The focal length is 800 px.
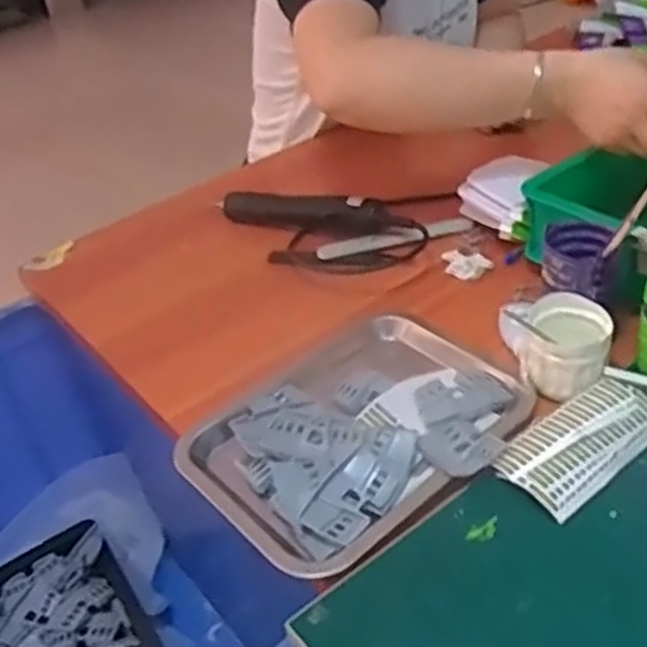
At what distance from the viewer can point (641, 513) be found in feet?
1.746

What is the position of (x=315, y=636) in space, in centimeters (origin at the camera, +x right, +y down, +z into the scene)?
(-0.5, 19.1, 49.9)

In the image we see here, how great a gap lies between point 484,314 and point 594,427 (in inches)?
7.68

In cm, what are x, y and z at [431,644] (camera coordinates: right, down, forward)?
(6.6, 19.6, 49.6)

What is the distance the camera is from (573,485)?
0.544 m

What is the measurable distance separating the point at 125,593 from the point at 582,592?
2.042 feet

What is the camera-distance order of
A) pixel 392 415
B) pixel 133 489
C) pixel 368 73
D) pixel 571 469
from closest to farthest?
pixel 571 469, pixel 392 415, pixel 368 73, pixel 133 489

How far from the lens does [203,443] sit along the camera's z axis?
0.642m

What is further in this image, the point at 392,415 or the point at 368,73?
the point at 368,73

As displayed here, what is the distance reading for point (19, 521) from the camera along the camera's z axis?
1.034m

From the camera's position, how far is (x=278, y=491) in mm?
593

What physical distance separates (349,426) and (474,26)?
0.726m

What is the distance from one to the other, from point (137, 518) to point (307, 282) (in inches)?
16.28

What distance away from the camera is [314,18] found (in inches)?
32.29

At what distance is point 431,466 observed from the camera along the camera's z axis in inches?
23.68

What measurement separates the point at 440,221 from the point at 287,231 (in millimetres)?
169

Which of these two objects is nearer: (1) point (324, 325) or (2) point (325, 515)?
(2) point (325, 515)

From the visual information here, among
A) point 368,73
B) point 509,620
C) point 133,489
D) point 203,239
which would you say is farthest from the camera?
point 133,489

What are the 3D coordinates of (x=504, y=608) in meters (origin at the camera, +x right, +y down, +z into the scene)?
(0.112, 0.177, 0.503)

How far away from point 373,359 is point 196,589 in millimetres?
457

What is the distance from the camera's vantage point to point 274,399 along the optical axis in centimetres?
66.0

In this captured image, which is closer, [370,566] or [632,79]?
[370,566]

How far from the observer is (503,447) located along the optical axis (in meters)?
0.574
